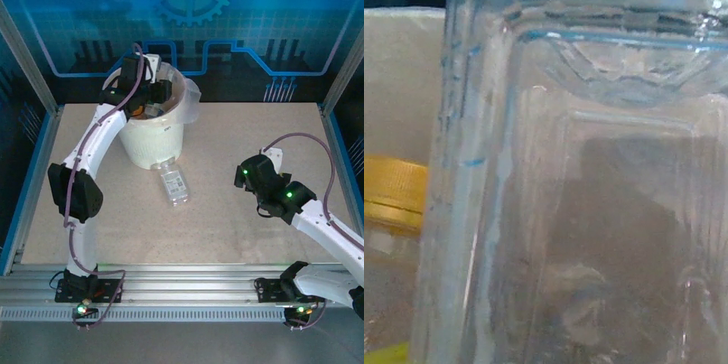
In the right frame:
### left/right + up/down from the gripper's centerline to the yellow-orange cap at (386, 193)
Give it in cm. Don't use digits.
five centimetres left, two centimetres up

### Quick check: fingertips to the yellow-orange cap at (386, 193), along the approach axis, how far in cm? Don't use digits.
three centimetres

